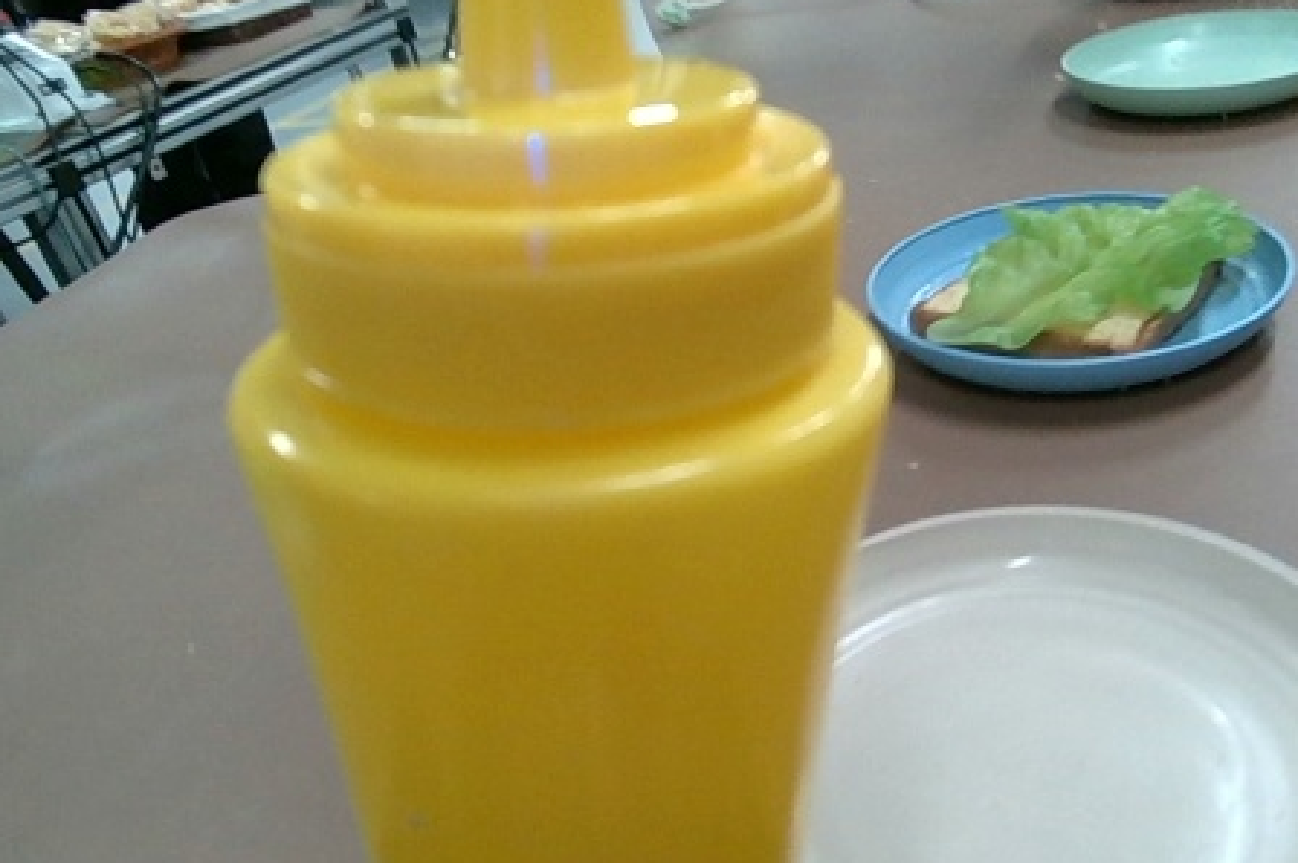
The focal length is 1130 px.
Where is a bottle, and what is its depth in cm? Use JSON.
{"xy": [560, 696], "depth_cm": 8.0}
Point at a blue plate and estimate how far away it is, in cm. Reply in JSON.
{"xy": [1067, 377], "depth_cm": 47.5}
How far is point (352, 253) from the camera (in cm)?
7.0
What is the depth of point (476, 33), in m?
0.075
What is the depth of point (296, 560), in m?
0.081
